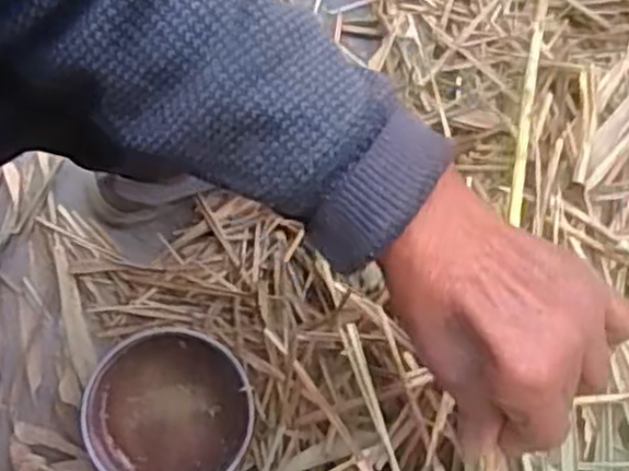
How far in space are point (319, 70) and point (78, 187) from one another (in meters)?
0.59

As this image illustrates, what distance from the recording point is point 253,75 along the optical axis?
343mm

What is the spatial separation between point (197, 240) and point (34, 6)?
1.784 ft

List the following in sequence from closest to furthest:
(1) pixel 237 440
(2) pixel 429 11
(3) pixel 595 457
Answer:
(3) pixel 595 457 → (1) pixel 237 440 → (2) pixel 429 11

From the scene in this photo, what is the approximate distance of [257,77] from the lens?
1.127ft

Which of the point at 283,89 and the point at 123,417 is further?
the point at 123,417

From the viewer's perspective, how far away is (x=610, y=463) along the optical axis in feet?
1.97

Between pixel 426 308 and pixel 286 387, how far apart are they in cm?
47.6

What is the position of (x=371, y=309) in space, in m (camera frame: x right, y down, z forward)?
(0.052, 0.068, 0.738)

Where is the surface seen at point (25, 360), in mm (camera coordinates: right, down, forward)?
(-303, 131, 846)

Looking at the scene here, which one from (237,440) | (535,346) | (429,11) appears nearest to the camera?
(535,346)

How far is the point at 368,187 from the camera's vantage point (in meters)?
0.34

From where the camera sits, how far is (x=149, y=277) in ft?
2.85

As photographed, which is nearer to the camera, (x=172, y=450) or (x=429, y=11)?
(x=172, y=450)

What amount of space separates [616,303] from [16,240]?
681mm

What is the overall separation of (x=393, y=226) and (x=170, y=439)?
1.811 feet

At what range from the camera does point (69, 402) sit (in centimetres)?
82.6

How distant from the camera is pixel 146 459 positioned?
0.82 metres

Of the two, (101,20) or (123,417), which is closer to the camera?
(101,20)

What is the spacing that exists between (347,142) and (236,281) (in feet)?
1.78

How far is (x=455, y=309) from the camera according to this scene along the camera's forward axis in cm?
34.7

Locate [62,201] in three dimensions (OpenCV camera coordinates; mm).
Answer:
(-275, -37, 886)

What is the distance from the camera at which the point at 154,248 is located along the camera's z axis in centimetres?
87.3
